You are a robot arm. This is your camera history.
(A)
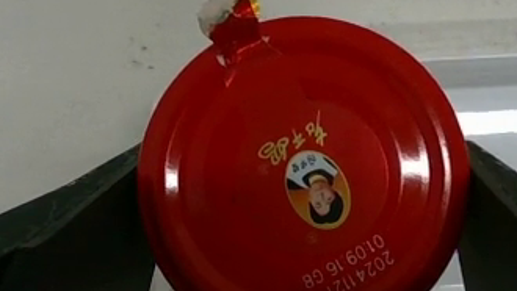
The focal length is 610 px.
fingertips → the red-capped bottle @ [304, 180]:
2.9 cm.
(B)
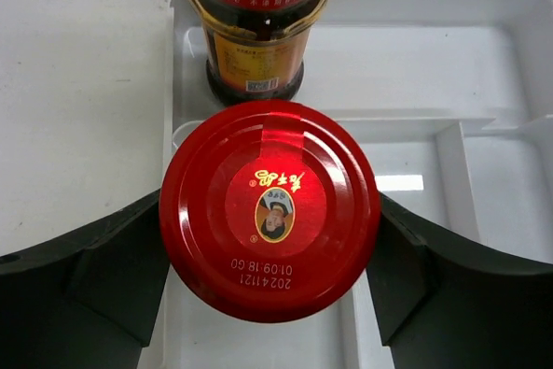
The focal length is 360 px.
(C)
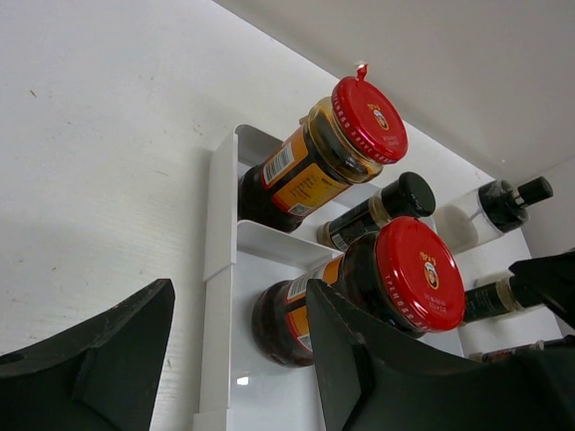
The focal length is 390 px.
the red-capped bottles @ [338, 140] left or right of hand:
Right.
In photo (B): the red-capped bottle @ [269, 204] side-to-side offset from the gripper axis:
Right by 0.2 cm.
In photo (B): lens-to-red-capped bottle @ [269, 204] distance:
10.3 cm.
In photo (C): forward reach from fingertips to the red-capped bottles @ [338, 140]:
12.7 cm.
